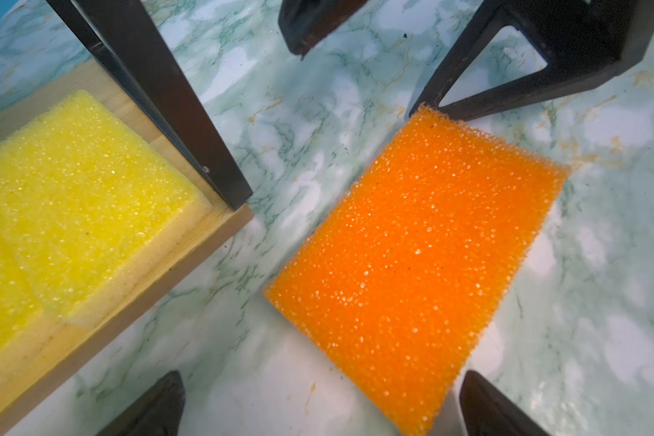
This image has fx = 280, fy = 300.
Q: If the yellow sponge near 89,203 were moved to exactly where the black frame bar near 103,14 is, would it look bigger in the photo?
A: yes
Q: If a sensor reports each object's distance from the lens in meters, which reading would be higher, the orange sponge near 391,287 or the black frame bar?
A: the orange sponge
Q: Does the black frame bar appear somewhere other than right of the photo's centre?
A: yes
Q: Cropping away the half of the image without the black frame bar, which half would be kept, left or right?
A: left
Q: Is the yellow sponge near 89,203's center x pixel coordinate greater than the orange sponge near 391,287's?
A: no
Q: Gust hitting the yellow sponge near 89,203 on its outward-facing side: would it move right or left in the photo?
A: right
